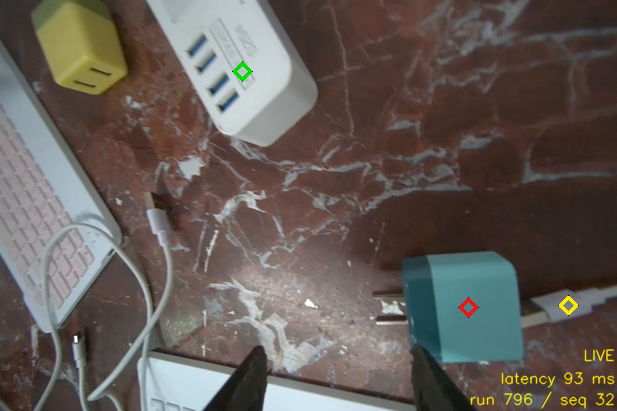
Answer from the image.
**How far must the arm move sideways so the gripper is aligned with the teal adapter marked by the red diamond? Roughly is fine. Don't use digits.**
Right: fifty-four millimetres

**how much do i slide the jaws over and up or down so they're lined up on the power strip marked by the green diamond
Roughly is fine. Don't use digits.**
Left: forty-six millimetres and up: ninety-four millimetres

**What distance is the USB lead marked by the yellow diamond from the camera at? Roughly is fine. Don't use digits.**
One hundred three millimetres

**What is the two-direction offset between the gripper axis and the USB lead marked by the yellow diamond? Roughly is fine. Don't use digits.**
Right: ninety-eight millimetres and up: ten millimetres

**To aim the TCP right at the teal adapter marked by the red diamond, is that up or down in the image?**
Up

